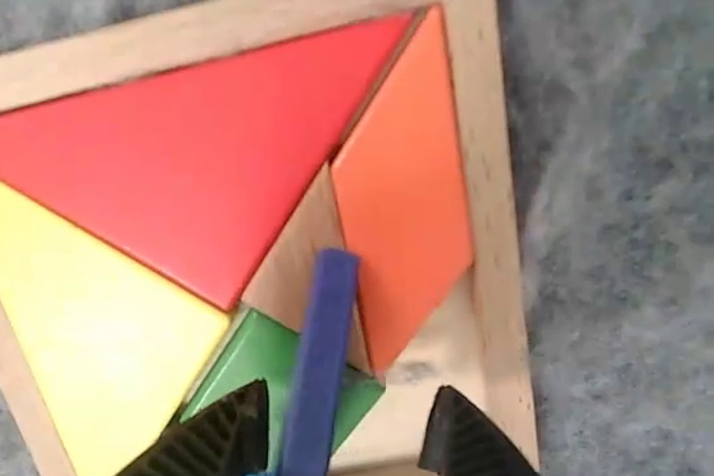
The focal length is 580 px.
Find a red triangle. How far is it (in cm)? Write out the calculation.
Position in the image: (174, 168)
Edges: (172, 71), (231, 307)
Size in the image = √((231 - 172)² + (307 - 71)²) = 243 px
Actual size ≈ 4.8 cm
Depth = focal length × actual size / size in the image = 580 × 4.8 / 243 = 11.5 cm
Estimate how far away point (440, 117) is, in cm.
10.9
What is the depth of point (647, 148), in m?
0.118
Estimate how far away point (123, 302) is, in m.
0.127
